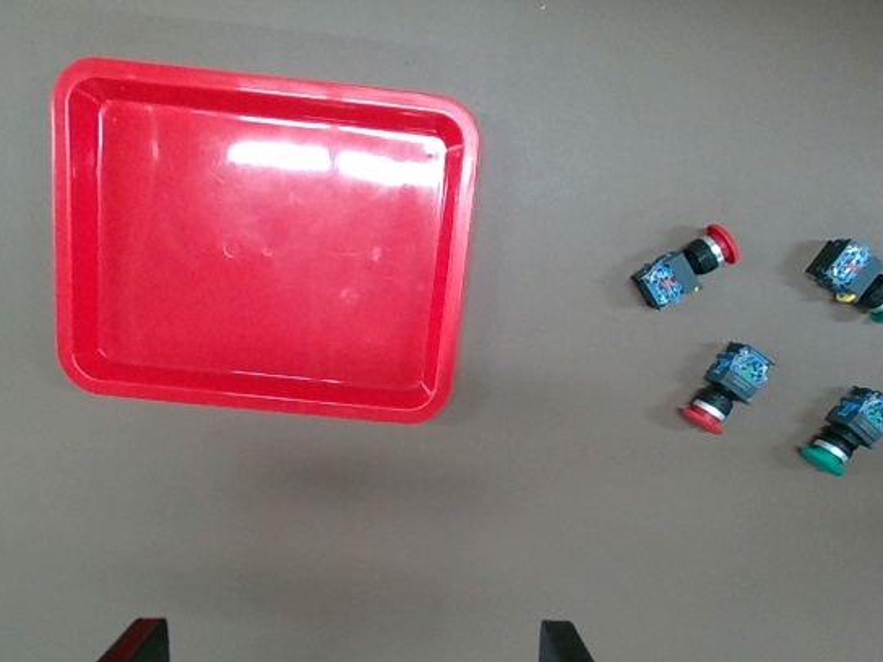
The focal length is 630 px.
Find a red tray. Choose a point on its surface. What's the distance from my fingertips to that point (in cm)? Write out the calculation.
Where the fingertips would meet: pixel (356, 634), depth ≈ 16.4 cm
Red tray: pixel (262, 237), depth ≈ 53.0 cm
Ahead = object depth - fingertip depth = 53.0 - 16.4 = 36.6 cm
Right of the fingertips ≈ -10.3 cm
Down from the fingertips ≈ -19.6 cm
Total distance = √(ahead² + right² + down²) = √(36.6² + (-10.3)² + (-19.6)²) = 42.8 cm
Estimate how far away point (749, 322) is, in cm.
55.4
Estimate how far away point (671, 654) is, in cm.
62.8
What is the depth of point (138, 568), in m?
0.597
